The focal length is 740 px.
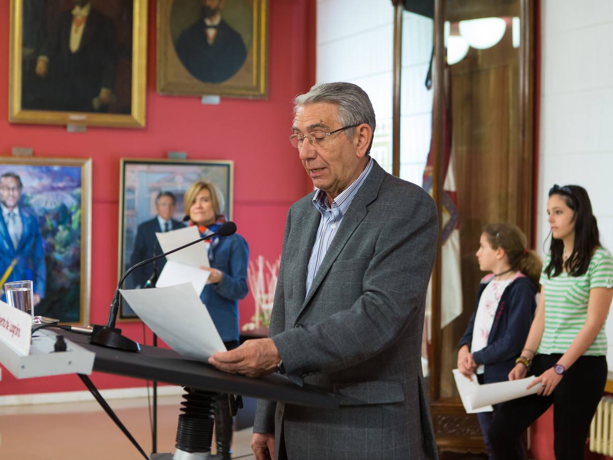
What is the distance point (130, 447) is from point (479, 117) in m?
3.31

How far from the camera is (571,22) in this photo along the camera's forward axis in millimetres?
4598

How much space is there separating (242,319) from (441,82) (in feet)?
10.5

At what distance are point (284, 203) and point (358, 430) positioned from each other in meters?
5.51

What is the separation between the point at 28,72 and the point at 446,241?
151 inches

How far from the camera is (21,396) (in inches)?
248

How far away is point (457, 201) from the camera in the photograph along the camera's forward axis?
504 cm

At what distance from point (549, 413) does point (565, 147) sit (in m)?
1.69

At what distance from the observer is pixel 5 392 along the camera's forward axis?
6265 millimetres

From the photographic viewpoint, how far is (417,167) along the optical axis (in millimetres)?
4988

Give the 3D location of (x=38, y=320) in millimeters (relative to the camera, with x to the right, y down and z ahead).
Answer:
(-731, 247, 2000)

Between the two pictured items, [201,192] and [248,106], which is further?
[248,106]

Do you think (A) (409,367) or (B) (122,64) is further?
(B) (122,64)

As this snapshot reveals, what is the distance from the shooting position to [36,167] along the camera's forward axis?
20.8ft

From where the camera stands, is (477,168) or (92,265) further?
(92,265)

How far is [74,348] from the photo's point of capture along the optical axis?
4.45 feet

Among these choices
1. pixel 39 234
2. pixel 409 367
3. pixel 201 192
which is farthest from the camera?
pixel 39 234

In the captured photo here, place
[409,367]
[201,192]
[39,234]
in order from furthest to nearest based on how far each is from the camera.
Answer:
[39,234] > [201,192] > [409,367]

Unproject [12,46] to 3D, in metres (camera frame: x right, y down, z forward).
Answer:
(-2.49, -1.56, 6.22)

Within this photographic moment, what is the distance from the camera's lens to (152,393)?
22.6ft

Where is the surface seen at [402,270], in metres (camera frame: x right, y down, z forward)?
(0.23, 0.10, 1.73)

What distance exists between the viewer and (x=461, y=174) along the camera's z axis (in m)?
5.05

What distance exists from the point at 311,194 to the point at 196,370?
2.49 feet
